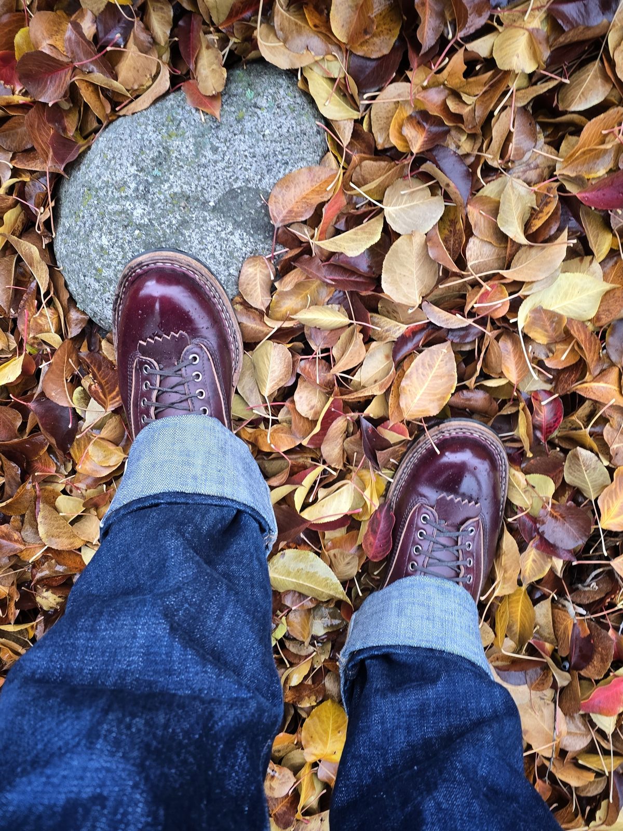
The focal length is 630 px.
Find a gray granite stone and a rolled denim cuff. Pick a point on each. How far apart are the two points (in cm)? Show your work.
Gray granite stone: pixel (184, 183), depth ~ 57.5 cm
Rolled denim cuff: pixel (193, 468), depth ~ 52.0 cm
Gap in the image plane ~ 25.5 cm
Depth gap = 57.5 - 52.0 = 5.5 cm
Distance = sqrt(gap in the image plane**2 + depth gap**2) = sqrt(25.5**2 + 5.5**2) = 26.1 cm
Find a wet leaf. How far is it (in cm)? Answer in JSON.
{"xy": [304, 575], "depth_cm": 60.8}
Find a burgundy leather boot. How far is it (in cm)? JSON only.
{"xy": [174, 339], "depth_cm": 61.4}
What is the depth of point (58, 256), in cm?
62.2
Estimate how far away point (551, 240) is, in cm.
55.2
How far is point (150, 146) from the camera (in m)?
0.571
